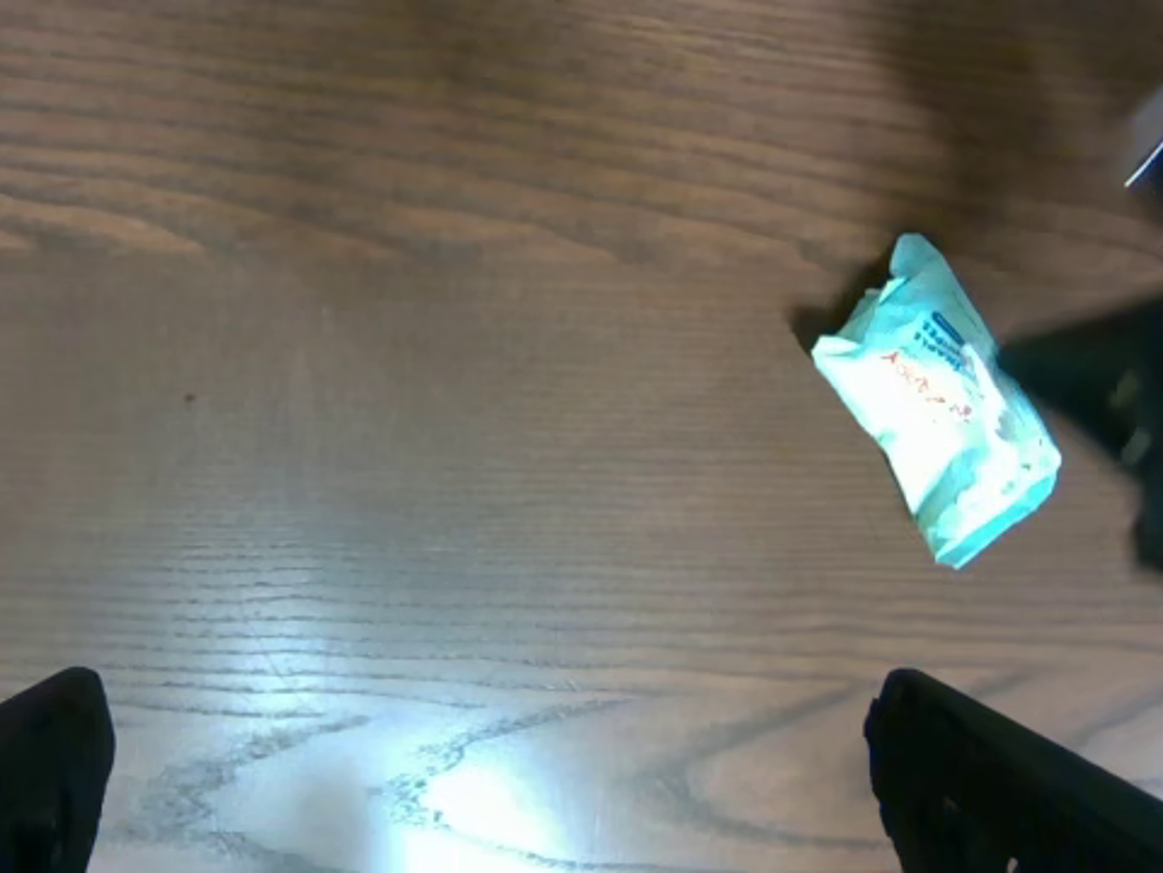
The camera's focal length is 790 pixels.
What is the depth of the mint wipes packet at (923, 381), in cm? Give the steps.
Real size ≈ 11.5 cm
Opposite edges: (868, 292), (1012, 524)
Size in pixels = √((1012 − 868)² + (524 − 292)²) = 273 px
Depth = focal length × real size / size in pixels = 790 × 11.5 / 273 = 33.3 cm
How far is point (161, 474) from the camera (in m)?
0.300
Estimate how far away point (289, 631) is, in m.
0.310
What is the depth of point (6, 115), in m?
0.285
